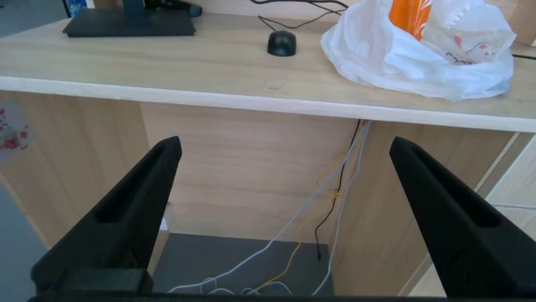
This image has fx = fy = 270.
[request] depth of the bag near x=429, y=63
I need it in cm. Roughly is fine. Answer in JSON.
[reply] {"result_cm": 30}
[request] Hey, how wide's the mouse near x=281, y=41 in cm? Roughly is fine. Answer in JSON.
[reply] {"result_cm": 5}
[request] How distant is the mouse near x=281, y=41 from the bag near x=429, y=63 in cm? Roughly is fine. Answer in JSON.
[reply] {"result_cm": 24}
